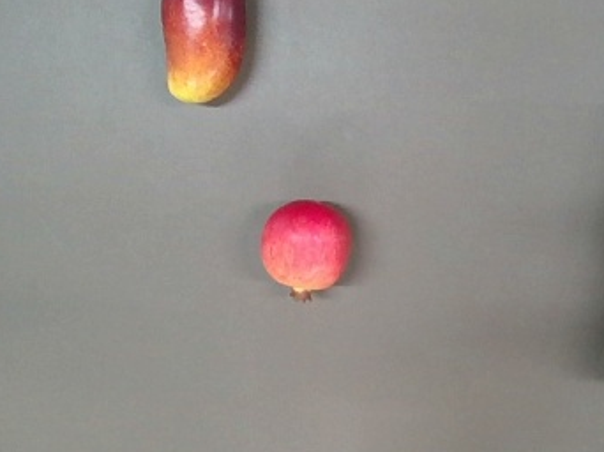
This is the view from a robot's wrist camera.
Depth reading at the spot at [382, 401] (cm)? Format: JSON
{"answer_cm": 64.9}
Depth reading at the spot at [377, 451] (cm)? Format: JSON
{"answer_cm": 65.8}
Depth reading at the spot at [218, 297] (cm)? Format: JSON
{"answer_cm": 66.3}
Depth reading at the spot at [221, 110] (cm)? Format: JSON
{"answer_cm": 63.5}
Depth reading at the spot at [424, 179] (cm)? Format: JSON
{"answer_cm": 60.9}
